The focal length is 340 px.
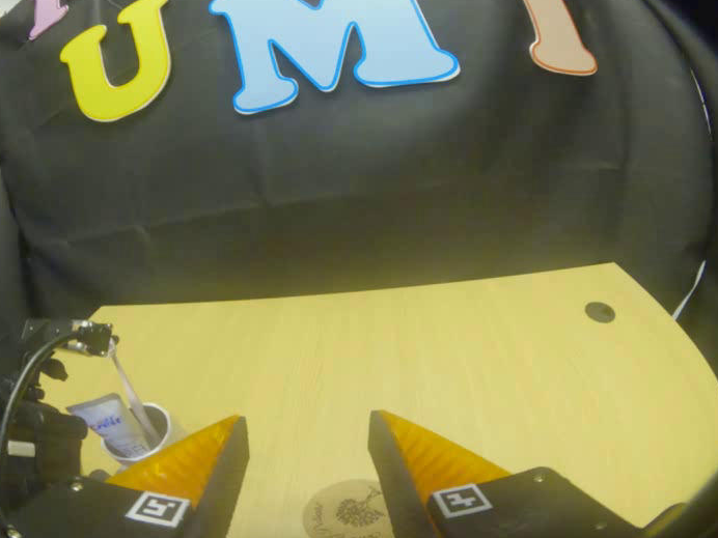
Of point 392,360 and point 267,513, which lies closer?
point 267,513

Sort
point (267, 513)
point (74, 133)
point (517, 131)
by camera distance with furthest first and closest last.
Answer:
point (74, 133)
point (517, 131)
point (267, 513)

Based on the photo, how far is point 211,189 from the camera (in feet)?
1.941

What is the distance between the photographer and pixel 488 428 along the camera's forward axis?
0.315m

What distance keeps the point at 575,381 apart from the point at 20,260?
1430 millimetres

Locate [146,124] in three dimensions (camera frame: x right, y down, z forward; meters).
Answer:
(-0.424, -0.350, 0.533)

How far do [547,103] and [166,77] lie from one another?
714 millimetres

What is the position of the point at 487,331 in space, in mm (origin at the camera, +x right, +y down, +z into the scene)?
(195, 103, 469)

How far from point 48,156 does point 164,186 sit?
451mm

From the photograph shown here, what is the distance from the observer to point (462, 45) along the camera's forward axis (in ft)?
1.353

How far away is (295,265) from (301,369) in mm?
269

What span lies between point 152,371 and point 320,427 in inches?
12.38

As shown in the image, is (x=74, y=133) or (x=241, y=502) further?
(x=74, y=133)

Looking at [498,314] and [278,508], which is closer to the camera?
[278,508]

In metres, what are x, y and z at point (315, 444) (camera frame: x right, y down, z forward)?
(-0.040, 0.222, 0.326)

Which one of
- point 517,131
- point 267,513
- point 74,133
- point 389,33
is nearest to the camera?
point 267,513

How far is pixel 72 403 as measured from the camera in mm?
351

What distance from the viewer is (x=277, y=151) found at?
1.790 ft

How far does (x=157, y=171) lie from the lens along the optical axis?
0.581 metres

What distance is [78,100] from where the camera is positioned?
1.621 feet

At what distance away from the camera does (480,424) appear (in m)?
0.322

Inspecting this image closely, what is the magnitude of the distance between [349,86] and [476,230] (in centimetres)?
35.3

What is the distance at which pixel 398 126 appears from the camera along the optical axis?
50.1cm
